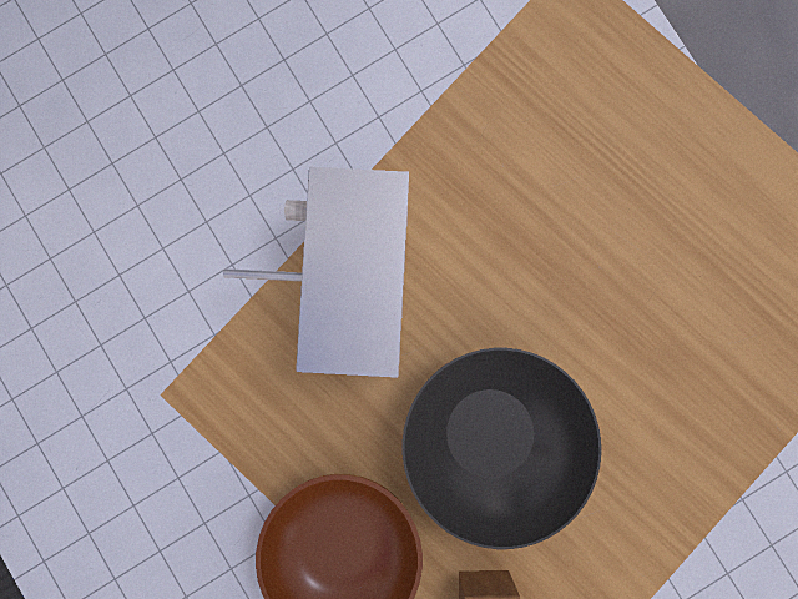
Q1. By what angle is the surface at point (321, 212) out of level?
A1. Approx. 0°.

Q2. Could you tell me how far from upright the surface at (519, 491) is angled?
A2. Approx. 50°.

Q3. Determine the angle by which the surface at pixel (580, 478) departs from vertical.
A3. Approx. 22°.

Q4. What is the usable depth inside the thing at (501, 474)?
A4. Approx. 3.9 centimetres.

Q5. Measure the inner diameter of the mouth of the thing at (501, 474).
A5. Approx. 11.5 centimetres.

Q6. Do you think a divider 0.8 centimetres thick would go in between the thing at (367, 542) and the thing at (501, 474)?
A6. Yes.

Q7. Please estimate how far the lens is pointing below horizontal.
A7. Approx. 87°.

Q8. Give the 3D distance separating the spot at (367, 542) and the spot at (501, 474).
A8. Approx. 10.0 centimetres.

